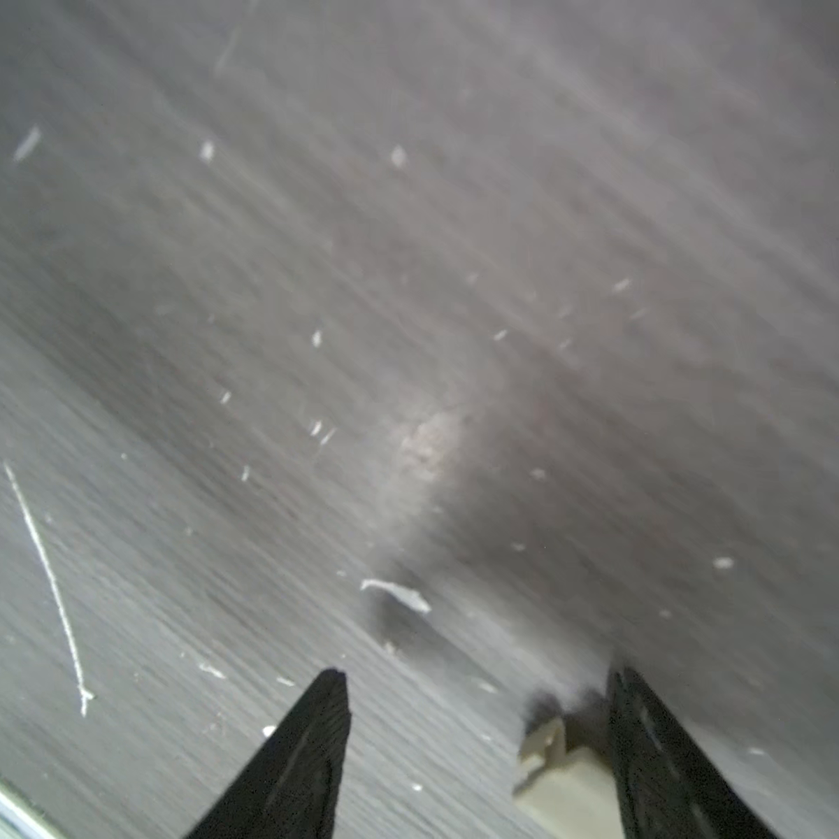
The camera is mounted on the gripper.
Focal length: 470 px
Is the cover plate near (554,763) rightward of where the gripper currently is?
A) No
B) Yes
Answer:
B) Yes
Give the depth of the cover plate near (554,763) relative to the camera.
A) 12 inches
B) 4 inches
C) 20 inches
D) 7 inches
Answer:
B) 4 inches
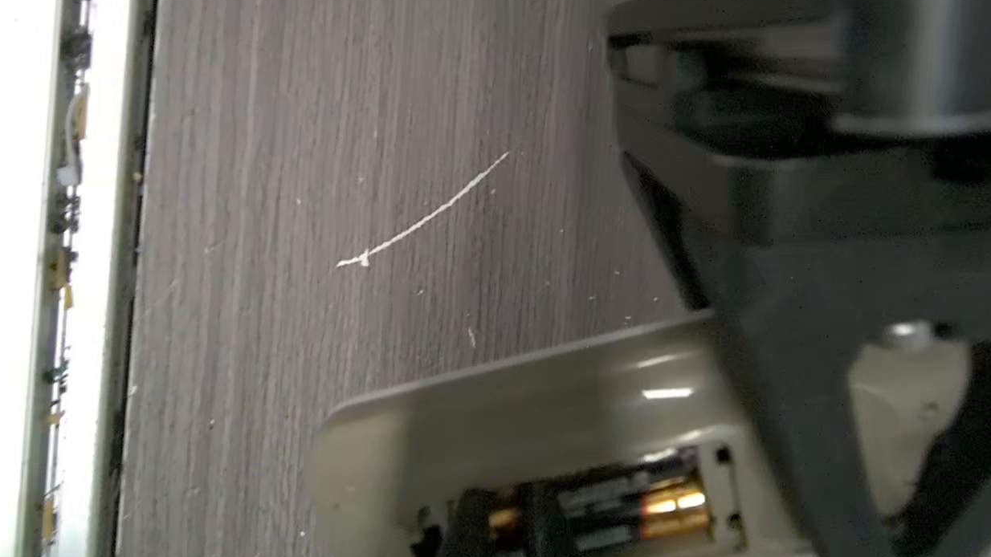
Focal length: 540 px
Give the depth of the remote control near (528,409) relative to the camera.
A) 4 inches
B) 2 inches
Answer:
A) 4 inches
